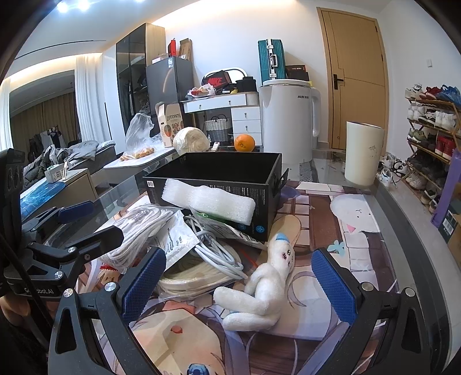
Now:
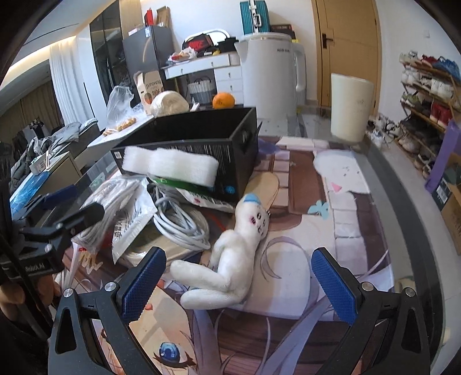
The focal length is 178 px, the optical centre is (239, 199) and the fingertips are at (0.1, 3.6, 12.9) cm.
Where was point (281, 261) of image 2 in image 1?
[306, 292]
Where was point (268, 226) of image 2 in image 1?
[294, 262]
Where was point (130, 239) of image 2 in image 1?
[167, 265]
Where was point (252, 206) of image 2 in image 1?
[283, 243]
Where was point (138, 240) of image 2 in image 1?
[173, 267]
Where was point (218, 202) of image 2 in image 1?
[252, 239]
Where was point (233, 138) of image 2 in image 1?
[268, 182]
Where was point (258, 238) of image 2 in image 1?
[288, 271]
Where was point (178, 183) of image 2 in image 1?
[219, 219]
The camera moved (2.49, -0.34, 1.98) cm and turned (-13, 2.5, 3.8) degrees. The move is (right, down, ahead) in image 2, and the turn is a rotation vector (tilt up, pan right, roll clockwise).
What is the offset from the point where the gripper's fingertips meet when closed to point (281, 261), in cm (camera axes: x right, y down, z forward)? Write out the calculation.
Match in image 1: (306, 292)
Lens distortion: too large to triangulate
Estimated depth: about 13.8 cm
Right of the camera: about 3.5 cm
Down from the camera: about 5.1 cm
From the fingertips = (right, down, depth) - fingertips = (3.5, 5.1, 13.8) - (0.1, 3.6, 12.9) = (3.4, 1.5, 0.9) cm
If I closed now, would that point be between the fingertips? maybe
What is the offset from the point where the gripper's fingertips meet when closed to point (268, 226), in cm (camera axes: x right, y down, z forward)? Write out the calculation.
Match in image 1: (294, 262)
Lens distortion: too large to triangulate
Estimated depth: about 15.9 cm
Right of the camera = (x - centre x) * depth / focal length = (268 - 239) * 15.9 / 178 = 2.6 cm
Down from the camera = (y - centre y) * depth / focal length = (226 - 199) * 15.9 / 178 = 2.4 cm
From the fingertips = (right, down, depth) - fingertips = (2.6, 2.4, 15.9) - (0.1, 3.6, 12.9) = (2.5, -1.2, 3.0) cm
If I closed now, would that point be between the fingertips? no
